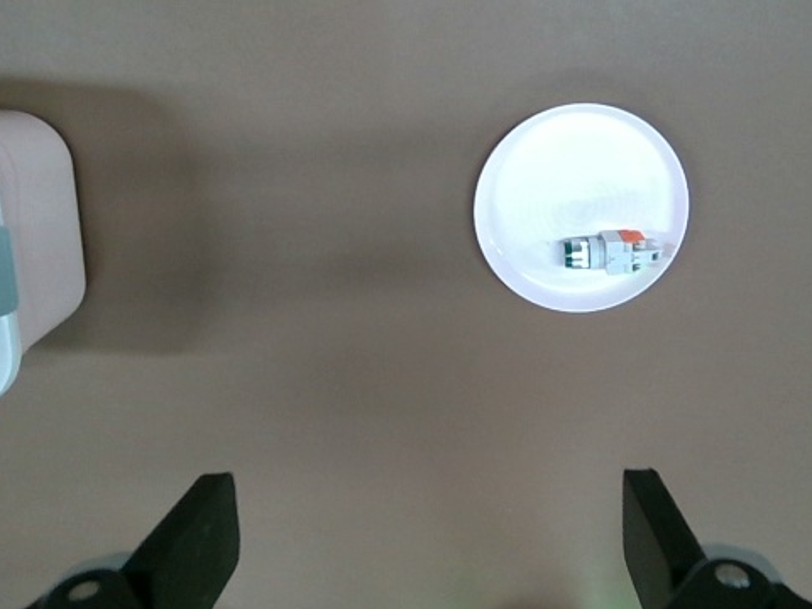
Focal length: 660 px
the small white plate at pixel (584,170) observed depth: 22 in
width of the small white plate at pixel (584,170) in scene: 7 in
